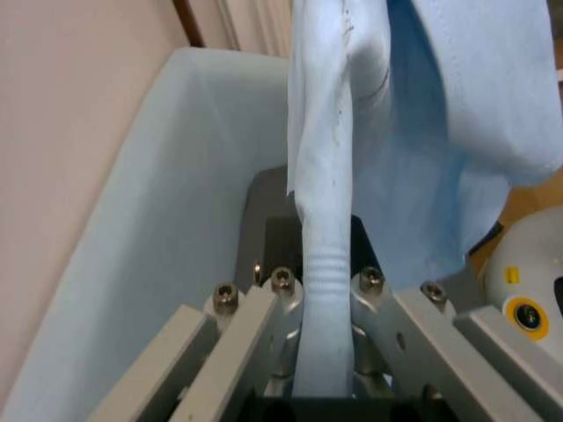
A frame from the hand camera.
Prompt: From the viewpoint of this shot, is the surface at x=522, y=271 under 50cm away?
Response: No.

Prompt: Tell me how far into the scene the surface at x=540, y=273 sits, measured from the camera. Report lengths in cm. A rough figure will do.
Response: 72cm.

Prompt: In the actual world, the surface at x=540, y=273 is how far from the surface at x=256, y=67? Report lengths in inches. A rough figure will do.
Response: 34in.

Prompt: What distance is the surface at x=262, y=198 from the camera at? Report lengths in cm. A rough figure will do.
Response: 96cm.

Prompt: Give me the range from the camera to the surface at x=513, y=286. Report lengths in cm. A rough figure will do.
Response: 74cm.

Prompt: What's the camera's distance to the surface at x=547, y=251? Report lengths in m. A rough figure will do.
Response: 0.74m.

